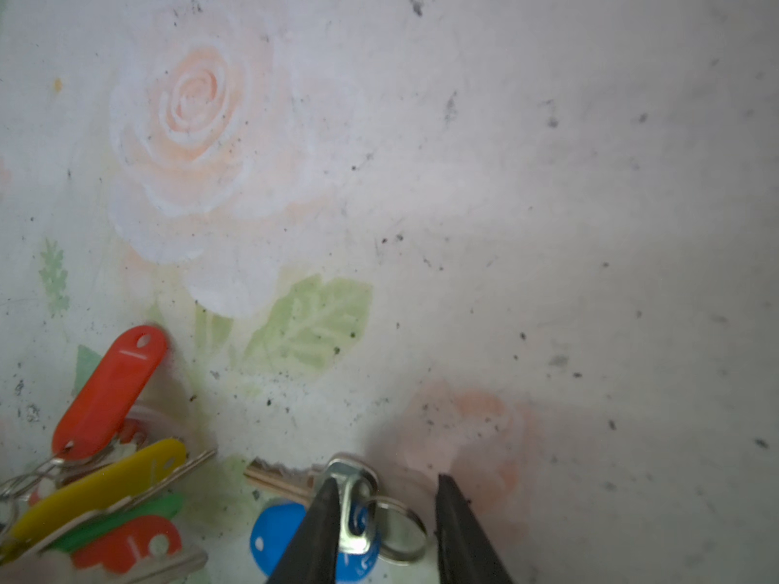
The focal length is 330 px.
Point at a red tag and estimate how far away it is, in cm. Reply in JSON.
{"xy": [92, 420], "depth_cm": 11.8}
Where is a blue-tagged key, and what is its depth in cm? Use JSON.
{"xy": [277, 521], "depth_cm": 11.4}
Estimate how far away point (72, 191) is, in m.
0.15
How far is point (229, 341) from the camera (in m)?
0.12
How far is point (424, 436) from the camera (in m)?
0.10
